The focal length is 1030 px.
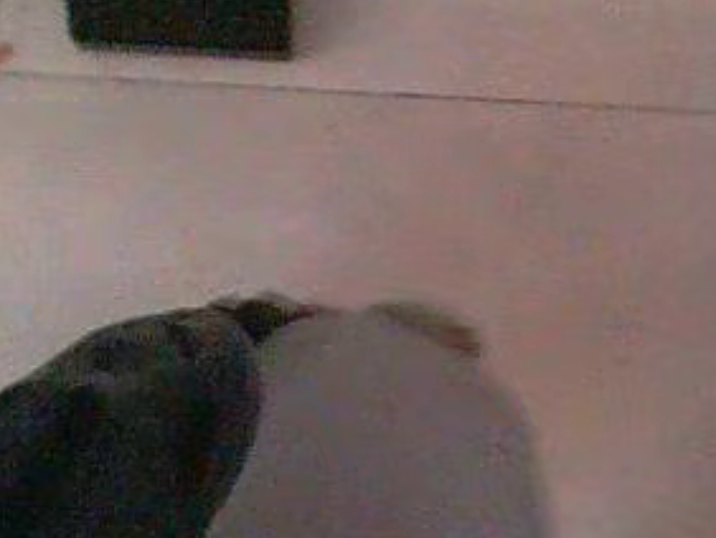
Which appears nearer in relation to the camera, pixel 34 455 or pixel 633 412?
pixel 34 455

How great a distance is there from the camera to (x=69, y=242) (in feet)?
1.86

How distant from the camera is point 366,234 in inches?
22.20

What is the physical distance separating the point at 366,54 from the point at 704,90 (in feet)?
0.63

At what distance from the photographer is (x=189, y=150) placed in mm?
571

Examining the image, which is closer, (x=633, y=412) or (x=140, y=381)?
(x=140, y=381)

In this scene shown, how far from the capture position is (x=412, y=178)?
0.57 meters

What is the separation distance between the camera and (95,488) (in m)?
0.07

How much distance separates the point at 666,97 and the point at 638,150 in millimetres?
35

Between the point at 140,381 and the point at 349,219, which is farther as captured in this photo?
the point at 349,219

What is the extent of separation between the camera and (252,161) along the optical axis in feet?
1.87

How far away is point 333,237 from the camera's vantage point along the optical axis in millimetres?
564

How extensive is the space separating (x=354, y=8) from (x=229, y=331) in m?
0.50

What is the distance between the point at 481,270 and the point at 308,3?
6.91 inches

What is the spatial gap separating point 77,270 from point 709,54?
0.37 metres

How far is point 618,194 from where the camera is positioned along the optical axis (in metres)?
0.56

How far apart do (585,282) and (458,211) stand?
0.262 ft

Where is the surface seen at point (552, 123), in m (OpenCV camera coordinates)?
(0.109, -0.082, 0.569)

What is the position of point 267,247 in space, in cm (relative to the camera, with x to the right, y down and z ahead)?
(-4.7, -1.2, 56.3)

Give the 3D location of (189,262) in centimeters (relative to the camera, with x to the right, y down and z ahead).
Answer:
(-8.8, -0.4, 56.3)

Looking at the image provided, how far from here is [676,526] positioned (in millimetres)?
542
